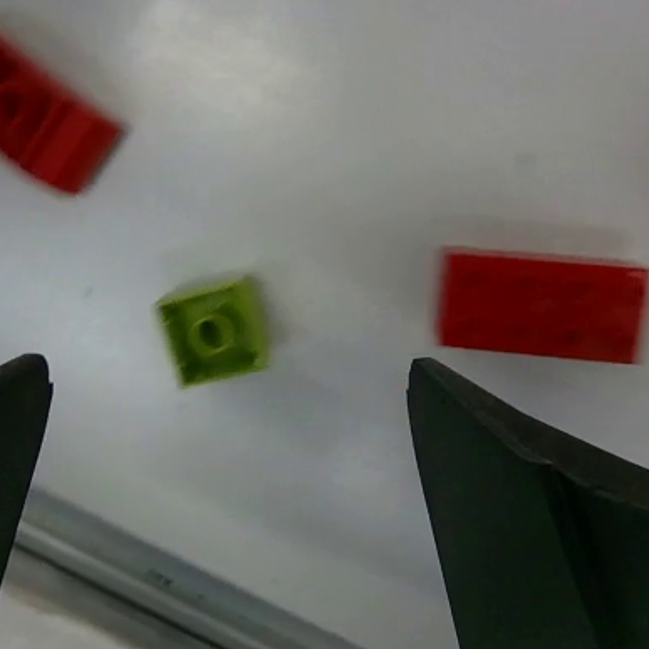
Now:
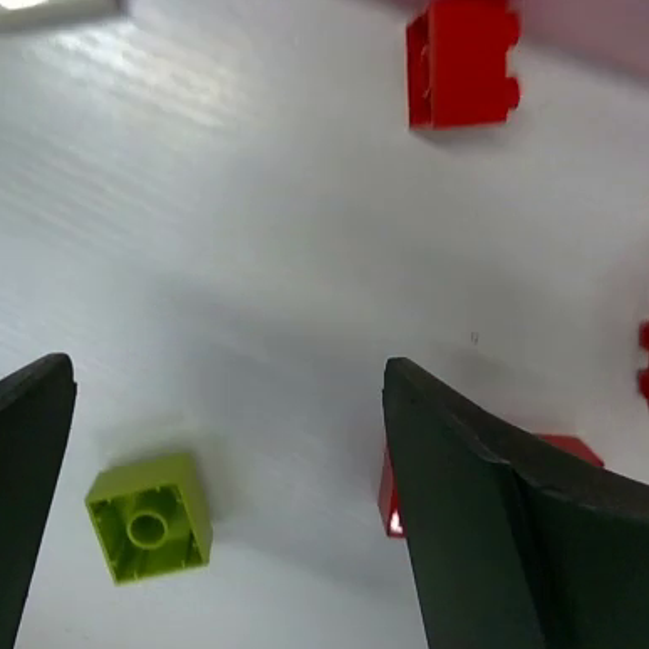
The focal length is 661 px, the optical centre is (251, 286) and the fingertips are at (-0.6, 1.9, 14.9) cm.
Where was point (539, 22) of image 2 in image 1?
out of view
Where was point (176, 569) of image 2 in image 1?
[236, 373]
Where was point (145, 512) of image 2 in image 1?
[208, 318]
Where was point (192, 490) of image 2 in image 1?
[252, 309]
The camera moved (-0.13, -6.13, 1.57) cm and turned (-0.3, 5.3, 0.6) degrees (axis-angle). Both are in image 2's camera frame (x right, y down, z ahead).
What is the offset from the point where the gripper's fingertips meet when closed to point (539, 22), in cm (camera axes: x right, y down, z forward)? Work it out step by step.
Match in image 1: out of view, so can't triangulate
Estimated depth ~ 17.4 cm
Right of the camera = (x - centre x) * depth / focal length = (539 - 251) * 17.4 / 661 = 7.6 cm
Down from the camera = (y - centre y) * depth / focal length = (22 - 286) * 17.4 / 661 = -6.9 cm
Offset = (right, down, depth) - fingertips = (7.6, -6.9, 17.4) - (-0.6, 1.9, 14.9) = (8.2, -8.8, 2.5) cm
Between the fingers? no
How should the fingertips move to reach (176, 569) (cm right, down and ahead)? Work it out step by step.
Match in image 1: (236, 373)
Lens distortion: small
Corrected for the turn = (236, 373) rotated by (0.3, -5.3, -0.6) degrees = (175, 370)
Shift in y = 370 - 569 = -199 px
Pixels from centre = 370 - 286 = 84 px
Depth = (focal length * move down - pixels from centre * move ahead) / shift = (661 * (-6.13) - 84 * 1.57) / (-199) = (-4051.93 - 131.88) / (-199) = -4183.81 / (-199) = 21.0 cm
Right of the camera = (x - centre x) * depth / focal length = (176 - 251) * 21.0 / 661 = -2.4 cm
Down from the camera = (y - centre y) * depth / focal length = (569 - 286) * 21.0 / 661 = 9.0 cm
Offset = (right, down, depth) - fingertips = (-2.4, 9.0, 21.0) - (-0.6, 1.9, 14.9) = (-1.8, 7.1, 6.1) cm
Between the fingers? no
